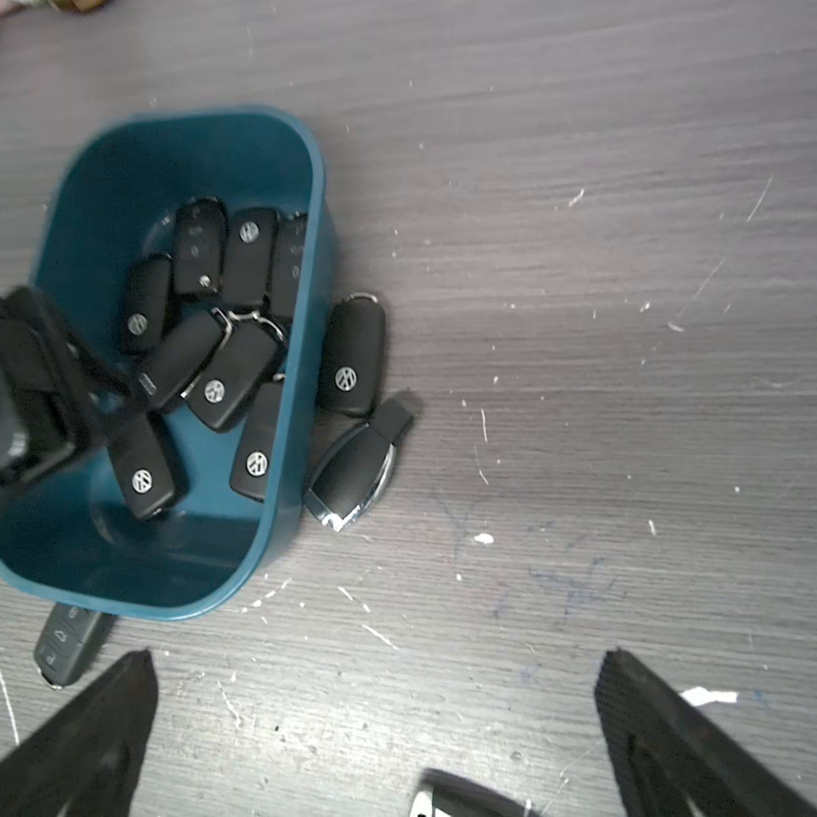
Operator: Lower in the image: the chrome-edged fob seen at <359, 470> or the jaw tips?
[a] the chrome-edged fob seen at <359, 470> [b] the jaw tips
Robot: b
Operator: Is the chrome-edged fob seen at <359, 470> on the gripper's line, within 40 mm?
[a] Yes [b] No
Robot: b
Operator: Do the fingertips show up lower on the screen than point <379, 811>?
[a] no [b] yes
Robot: a
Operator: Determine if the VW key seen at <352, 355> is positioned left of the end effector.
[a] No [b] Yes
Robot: b
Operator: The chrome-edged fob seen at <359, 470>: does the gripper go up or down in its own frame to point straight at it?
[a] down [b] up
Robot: a
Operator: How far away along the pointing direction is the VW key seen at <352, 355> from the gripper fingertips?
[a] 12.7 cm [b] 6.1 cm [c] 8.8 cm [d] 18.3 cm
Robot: d
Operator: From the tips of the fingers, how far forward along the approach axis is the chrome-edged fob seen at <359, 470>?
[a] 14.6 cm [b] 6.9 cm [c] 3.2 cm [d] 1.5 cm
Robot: a
